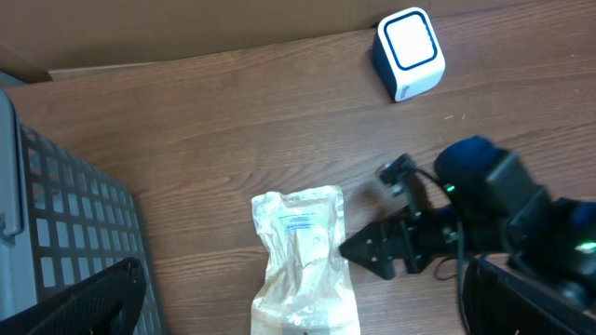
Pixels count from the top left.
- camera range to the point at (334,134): 0.535 meters
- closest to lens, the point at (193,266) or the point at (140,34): The point at (193,266)
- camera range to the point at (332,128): 0.538 meters
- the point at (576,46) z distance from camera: 0.553 meters
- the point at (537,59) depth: 0.551 meters
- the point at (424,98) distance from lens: 0.544 meters
